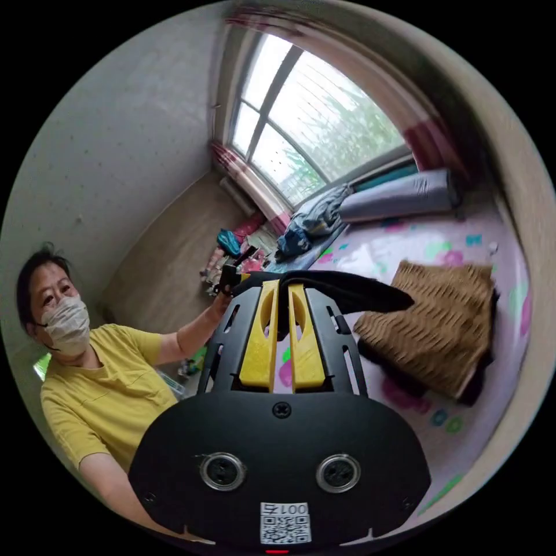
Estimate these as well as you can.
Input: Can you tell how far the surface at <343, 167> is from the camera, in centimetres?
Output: Around 146.8 cm.
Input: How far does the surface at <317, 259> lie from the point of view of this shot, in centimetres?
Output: Around 137.0 cm.
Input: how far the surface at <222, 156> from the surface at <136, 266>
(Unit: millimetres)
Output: Around 2621 mm.
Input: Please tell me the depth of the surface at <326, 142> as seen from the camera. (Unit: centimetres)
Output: Around 132.9 cm.
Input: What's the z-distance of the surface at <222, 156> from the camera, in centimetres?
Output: Around 202.5 cm.
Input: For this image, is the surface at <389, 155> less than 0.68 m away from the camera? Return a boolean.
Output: False
